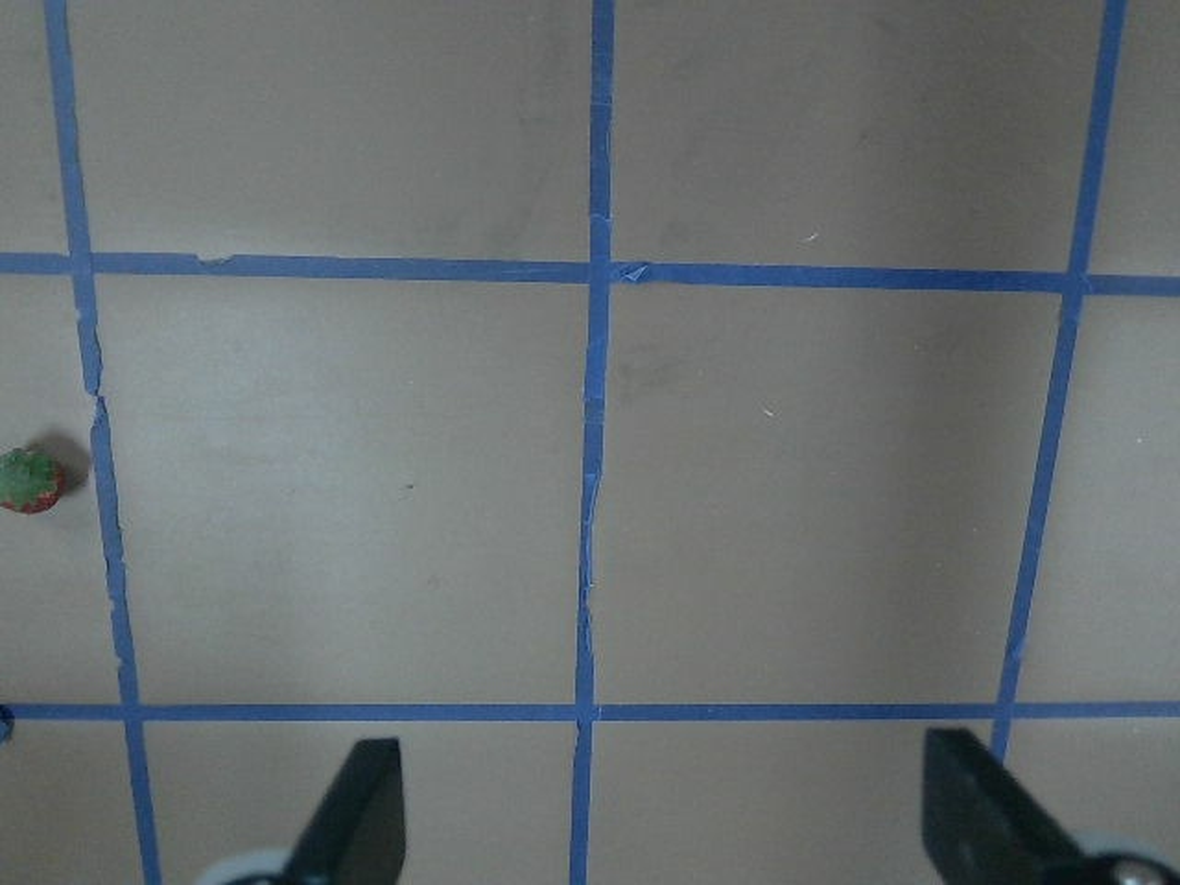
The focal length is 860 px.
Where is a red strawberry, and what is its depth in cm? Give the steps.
Pixel: (30, 474)
Edges: (32, 452), (32, 513)
Size in pixels = 513 - 452 = 61 px
True size ~ 2.9 cm
Depth = focal length * true size / size in pixels = 860 * 2.9 / 61 = 40.9 cm
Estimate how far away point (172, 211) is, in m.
0.39
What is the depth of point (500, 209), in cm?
40.0
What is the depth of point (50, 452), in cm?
41.9
